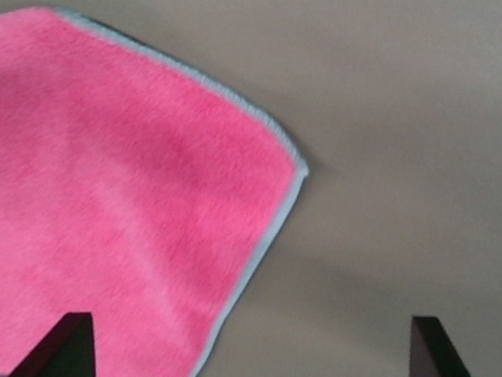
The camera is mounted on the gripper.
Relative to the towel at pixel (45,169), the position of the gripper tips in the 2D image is lower.
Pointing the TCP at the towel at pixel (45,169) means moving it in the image up.
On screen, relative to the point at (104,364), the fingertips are higher.
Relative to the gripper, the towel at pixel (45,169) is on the left.
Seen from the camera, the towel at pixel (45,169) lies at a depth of 25.9 cm.
